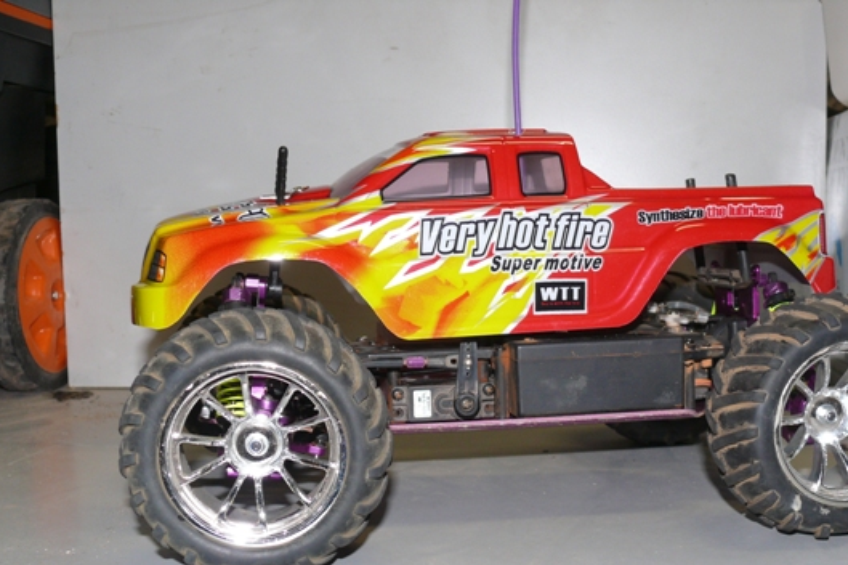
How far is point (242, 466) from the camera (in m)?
0.46
